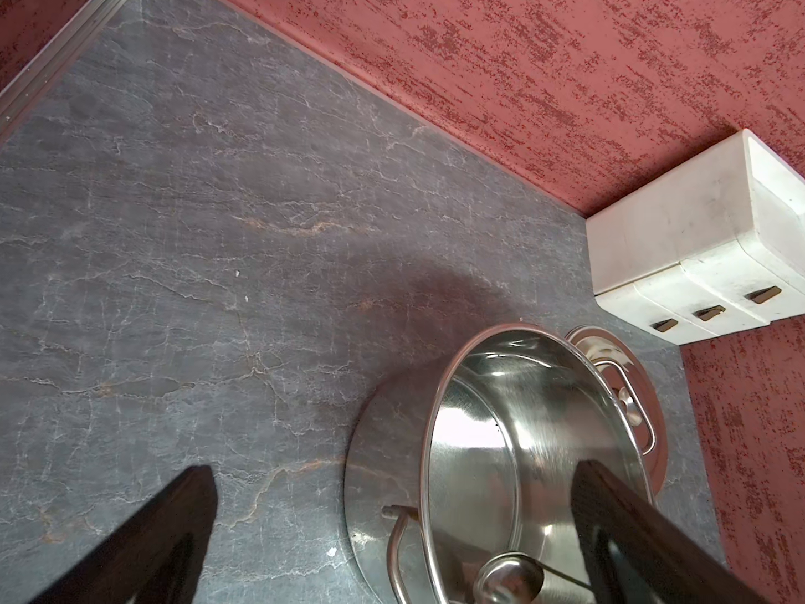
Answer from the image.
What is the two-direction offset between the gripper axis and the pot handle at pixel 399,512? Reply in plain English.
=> 0.4 cm right and 18.0 cm down to line up with the pot handle at pixel 399,512.
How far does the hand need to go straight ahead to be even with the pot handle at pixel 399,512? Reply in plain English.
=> Something like 10.4 cm.
